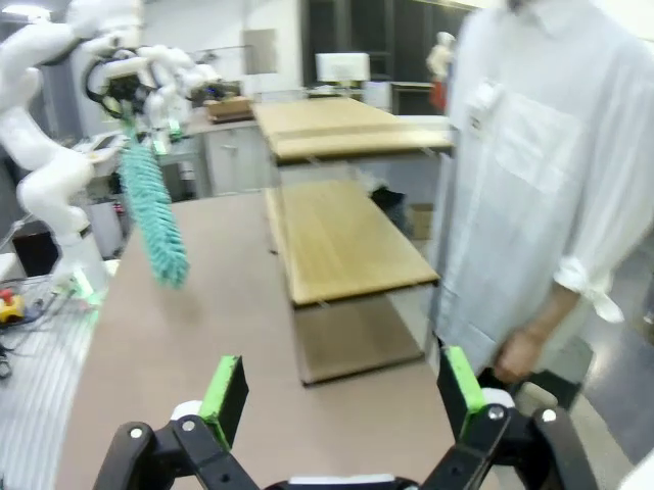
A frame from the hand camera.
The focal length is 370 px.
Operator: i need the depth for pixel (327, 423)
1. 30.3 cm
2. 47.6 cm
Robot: 2
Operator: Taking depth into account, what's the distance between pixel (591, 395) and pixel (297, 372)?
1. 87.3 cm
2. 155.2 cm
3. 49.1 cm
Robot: 2
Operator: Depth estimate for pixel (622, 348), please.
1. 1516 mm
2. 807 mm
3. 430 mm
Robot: 1
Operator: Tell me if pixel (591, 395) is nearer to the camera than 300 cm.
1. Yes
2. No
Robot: 1
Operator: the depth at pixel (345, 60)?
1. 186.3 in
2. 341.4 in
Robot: 1
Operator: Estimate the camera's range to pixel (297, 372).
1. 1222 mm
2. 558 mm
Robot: 2
